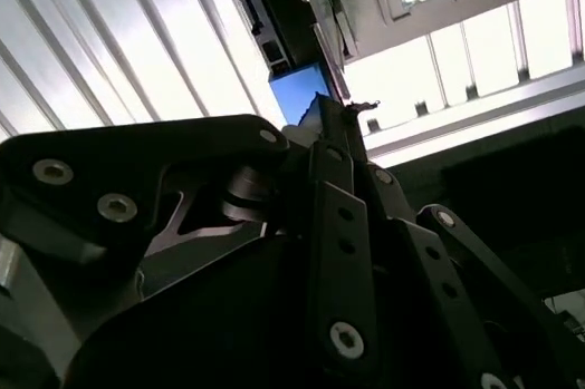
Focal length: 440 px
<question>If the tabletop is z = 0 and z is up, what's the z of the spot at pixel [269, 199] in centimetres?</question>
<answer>22.8</answer>
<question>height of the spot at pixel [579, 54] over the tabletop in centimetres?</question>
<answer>0.0</answer>
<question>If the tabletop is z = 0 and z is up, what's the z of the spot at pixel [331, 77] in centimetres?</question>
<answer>15.4</answer>
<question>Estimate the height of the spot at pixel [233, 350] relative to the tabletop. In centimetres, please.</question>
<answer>27.8</answer>
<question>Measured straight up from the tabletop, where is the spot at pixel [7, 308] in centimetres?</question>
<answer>26.4</answer>
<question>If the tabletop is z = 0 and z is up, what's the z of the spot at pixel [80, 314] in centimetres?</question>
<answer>27.2</answer>
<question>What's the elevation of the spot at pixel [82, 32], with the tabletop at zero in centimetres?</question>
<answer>0.0</answer>
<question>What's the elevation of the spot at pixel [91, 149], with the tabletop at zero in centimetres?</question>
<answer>24.7</answer>
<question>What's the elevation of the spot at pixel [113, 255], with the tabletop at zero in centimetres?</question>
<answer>26.6</answer>
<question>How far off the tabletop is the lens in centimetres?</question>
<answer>31.7</answer>
